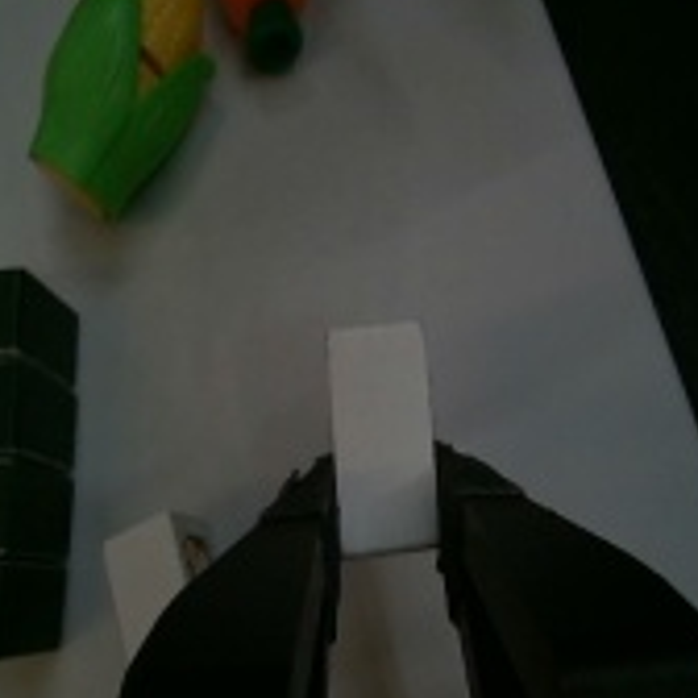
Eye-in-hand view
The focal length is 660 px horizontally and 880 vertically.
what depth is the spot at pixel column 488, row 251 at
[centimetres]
23 cm
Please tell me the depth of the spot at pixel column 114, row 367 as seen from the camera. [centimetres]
23 cm
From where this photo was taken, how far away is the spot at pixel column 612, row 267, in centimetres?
22 cm
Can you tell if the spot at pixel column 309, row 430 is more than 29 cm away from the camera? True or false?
False
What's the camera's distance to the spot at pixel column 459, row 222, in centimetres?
23 cm
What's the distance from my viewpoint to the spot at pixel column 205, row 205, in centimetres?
24 cm
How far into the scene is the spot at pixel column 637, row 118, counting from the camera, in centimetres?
23 cm
